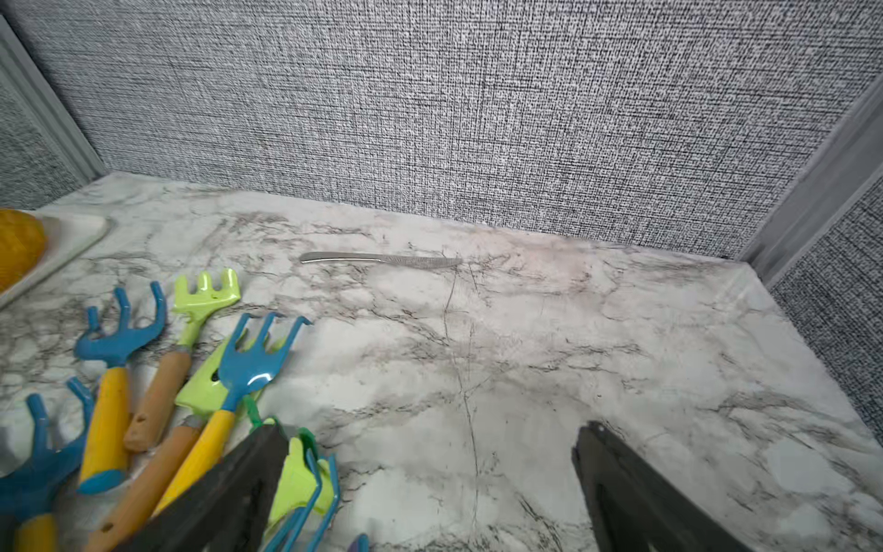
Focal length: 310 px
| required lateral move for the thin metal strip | Left. |
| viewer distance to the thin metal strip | 44 cm. |
